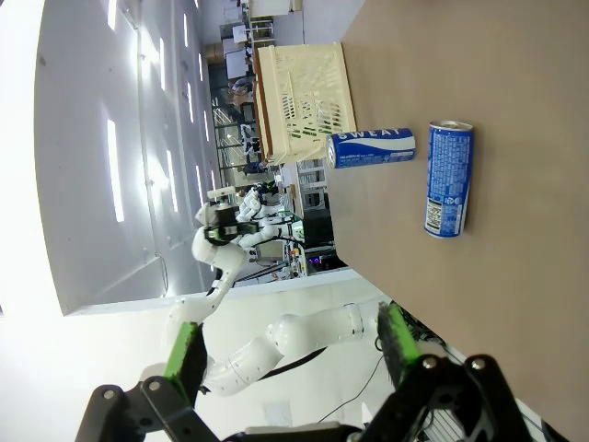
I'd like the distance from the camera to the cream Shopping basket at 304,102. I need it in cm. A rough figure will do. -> about 69 cm
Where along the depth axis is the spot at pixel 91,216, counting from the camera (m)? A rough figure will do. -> about 2.46 m
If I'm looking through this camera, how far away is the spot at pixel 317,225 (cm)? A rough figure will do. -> about 349 cm
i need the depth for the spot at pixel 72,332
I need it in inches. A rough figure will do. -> about 72 in
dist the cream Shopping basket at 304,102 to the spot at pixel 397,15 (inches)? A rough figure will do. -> about 12 in
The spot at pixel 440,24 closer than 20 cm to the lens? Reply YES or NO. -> NO
